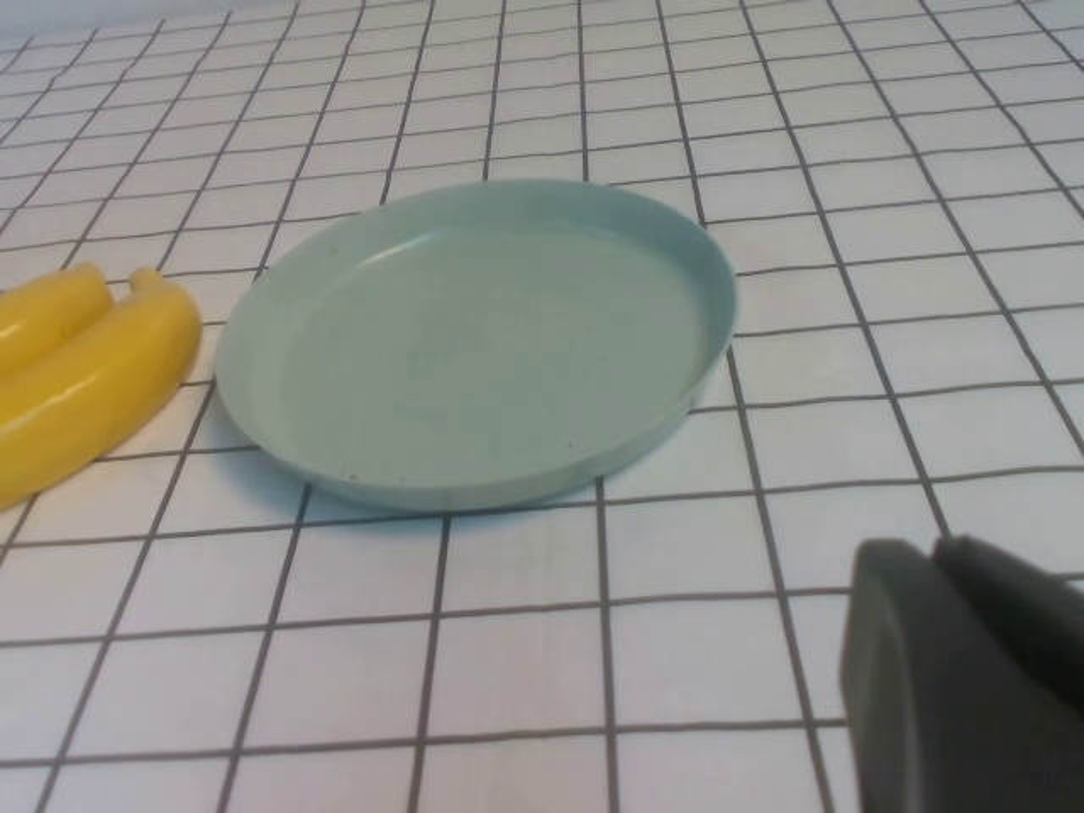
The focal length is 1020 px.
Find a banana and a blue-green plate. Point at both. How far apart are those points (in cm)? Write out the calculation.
Banana: at (73, 405), depth ≈ 35.4 cm
Blue-green plate: at (480, 346), depth ≈ 38.6 cm
Offset in the image plane ≈ 13.9 cm
Depth offset = 38.6 - 35.4 = 3.2 cm
Distance = sqrt(offset in the image plane^2 + depth offset^2) = sqrt(13.9^2 + 3.2^2) = 14.3 cm
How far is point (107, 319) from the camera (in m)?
0.386
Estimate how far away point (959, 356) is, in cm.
35.1
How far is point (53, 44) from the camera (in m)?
0.726
